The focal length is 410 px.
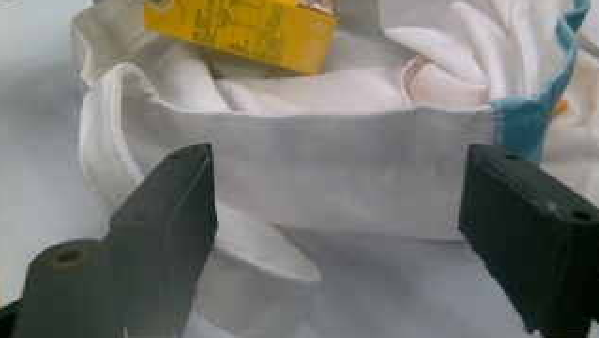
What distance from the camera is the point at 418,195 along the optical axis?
142 millimetres

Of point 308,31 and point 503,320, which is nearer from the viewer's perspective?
point 503,320

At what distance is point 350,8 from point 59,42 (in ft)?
0.859

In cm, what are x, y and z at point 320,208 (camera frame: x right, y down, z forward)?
(0.8, 1.5, 15.8)

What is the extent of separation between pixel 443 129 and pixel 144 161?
10.5 cm

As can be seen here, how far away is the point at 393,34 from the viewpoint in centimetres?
23.0

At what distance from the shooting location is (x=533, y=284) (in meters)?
0.076

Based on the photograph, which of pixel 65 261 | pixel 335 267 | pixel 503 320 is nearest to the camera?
pixel 65 261

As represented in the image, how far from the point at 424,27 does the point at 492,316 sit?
0.146m

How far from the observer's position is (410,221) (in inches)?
5.97

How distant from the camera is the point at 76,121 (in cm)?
27.9

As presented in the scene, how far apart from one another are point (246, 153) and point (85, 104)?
5.6cm

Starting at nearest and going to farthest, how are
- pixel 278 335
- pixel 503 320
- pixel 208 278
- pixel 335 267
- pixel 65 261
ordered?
pixel 65 261 → pixel 208 278 → pixel 278 335 → pixel 503 320 → pixel 335 267

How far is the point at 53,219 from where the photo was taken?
0.222 meters

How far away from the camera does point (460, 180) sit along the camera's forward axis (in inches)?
5.21

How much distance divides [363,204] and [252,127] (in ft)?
0.161

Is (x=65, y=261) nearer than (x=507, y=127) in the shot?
Yes

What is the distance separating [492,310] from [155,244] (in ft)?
0.470

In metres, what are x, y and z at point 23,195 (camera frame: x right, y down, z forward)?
(-0.160, 0.015, 0.239)

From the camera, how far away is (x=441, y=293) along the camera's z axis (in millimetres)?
170

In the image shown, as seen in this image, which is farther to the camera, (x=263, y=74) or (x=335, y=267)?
(x=263, y=74)

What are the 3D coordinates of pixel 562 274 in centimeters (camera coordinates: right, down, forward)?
(4.4, 1.8, 7.0)

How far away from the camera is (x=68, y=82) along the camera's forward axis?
315 millimetres
